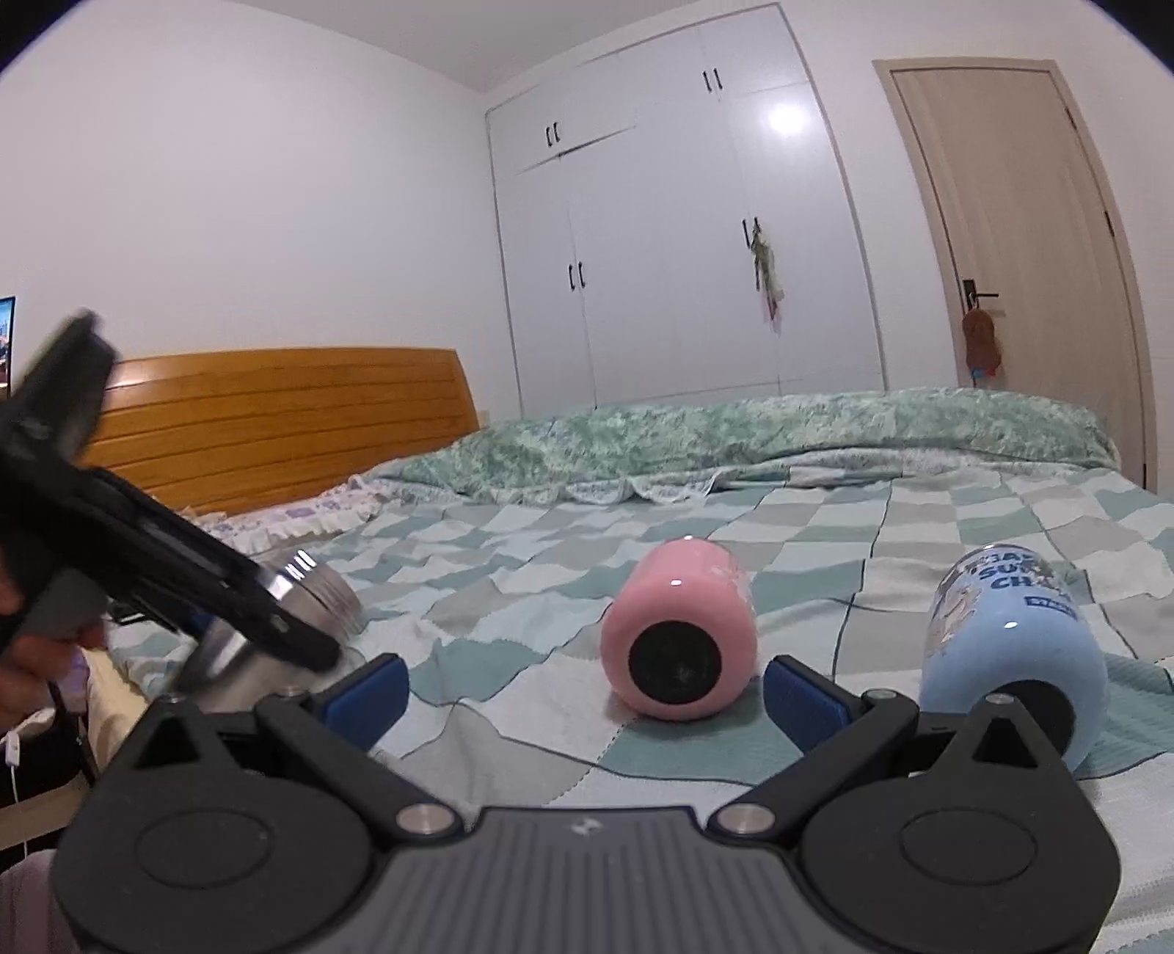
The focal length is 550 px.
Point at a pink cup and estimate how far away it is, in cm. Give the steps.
Pixel: (679, 639)
Opposite edges: (602, 629), (756, 629)
Apparent span = 756 - 602 = 154 px
Physical span ≈ 7.6 cm
Depth = focal length * physical span / apparent span = 550 * 7.6 / 154 = 27.1 cm
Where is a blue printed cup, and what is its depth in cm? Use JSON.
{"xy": [1013, 646], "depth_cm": 13.7}
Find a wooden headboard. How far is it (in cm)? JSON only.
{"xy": [279, 426], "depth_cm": 148.7}
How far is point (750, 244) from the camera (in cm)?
195.5
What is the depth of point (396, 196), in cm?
197.8
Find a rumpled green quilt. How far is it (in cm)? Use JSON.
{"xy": [771, 441], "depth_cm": 97.6}
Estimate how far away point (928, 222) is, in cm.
155.9
